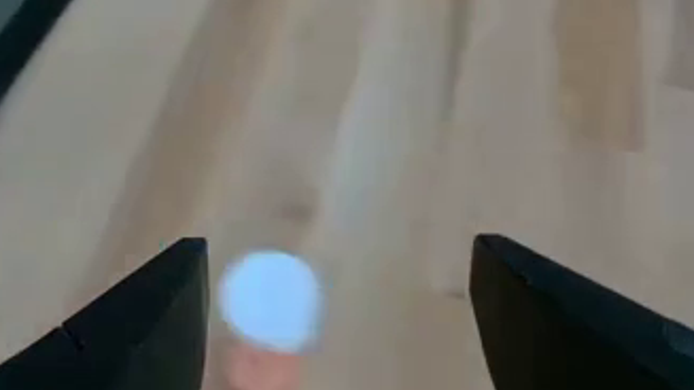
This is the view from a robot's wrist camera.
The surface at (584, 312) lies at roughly 8.0 cm from the camera.
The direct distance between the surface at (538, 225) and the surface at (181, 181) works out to 14.4 cm.
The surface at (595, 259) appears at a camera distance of 28.0 cm.
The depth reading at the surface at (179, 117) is 28.8 cm.
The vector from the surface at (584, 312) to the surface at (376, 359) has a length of 17.0 cm.
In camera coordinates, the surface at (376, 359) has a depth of 24.3 cm.
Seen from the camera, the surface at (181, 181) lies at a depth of 27.0 cm.
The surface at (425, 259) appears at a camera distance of 26.8 cm.
